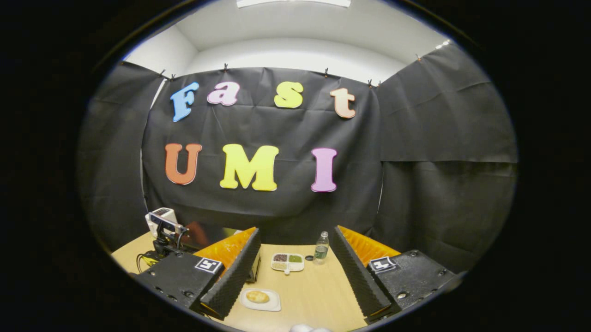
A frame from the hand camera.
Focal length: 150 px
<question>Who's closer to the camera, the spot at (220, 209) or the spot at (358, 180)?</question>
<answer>Between the spot at (220, 209) and the spot at (358, 180), the one that comes first in depth is the spot at (220, 209).</answer>
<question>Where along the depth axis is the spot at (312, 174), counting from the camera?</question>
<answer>Measured from the camera, the spot at (312, 174) is 88.3cm away.</answer>
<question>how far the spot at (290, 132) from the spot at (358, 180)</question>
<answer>Between the spot at (290, 132) and the spot at (358, 180), the distance is 57.2cm.</answer>
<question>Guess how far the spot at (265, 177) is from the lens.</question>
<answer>The photo places the spot at (265, 177) at a depth of 85.1cm.</answer>
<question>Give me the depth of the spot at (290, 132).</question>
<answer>The spot at (290, 132) appears at a camera distance of 87.0cm.</answer>
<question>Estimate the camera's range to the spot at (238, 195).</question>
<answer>The z-distance from the camera to the spot at (238, 195) is 81.9cm.</answer>
